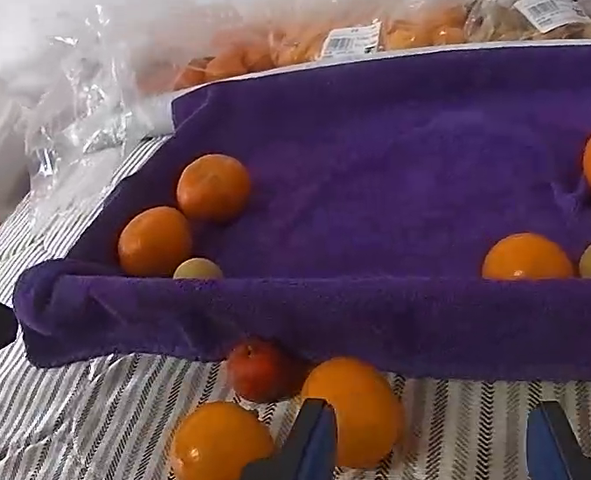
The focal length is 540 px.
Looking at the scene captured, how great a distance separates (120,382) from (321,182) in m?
0.15

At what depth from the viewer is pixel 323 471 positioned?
0.321ft

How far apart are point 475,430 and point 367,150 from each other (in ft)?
0.61

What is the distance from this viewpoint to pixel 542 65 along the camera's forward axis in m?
0.28

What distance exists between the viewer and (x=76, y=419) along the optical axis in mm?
225

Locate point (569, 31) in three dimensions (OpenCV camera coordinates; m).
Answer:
(0.182, -0.150, 0.321)

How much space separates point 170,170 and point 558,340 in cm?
24.6

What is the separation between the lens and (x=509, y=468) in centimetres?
14.1

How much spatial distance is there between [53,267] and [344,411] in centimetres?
17.2

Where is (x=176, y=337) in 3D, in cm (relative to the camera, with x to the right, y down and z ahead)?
(-5.2, 4.0, 22.3)

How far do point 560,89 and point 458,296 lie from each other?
0.19 meters

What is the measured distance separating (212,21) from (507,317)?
1.387ft

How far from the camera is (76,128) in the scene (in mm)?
405

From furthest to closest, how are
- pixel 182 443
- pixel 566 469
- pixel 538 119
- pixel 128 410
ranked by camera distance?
pixel 538 119, pixel 128 410, pixel 182 443, pixel 566 469

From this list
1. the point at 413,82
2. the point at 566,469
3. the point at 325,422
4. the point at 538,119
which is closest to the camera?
the point at 566,469

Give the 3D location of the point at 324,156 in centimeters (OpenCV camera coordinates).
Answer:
(1.6, -4.9, 31.6)

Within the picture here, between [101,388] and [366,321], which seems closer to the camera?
[366,321]

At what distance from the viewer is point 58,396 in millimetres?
242

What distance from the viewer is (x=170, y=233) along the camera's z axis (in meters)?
0.27

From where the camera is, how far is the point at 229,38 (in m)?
0.49

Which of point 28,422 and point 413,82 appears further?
point 413,82

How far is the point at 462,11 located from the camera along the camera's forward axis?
388mm

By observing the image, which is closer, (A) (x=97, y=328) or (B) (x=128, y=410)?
(B) (x=128, y=410)
